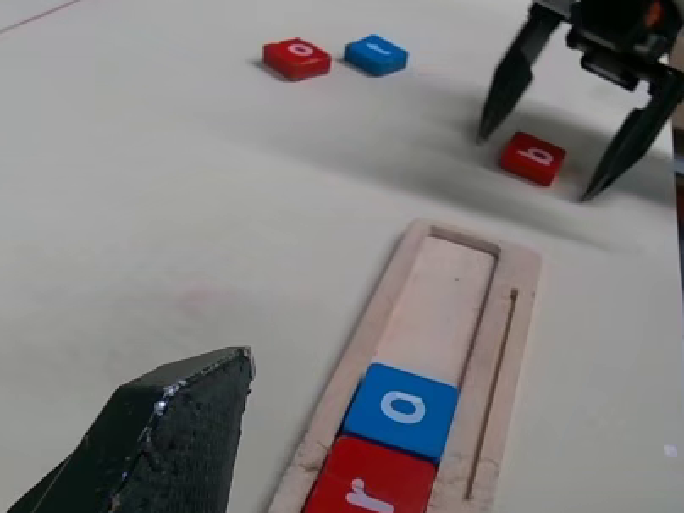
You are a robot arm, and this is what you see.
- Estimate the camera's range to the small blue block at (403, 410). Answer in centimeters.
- Close to 21.7 centimeters.
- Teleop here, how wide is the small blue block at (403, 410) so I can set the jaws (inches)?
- I'd say 1.2 inches.
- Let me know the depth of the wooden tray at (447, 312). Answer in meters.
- Somewhere near 0.270 meters.
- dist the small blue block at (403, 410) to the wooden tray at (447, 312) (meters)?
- Straight line: 0.064 meters.
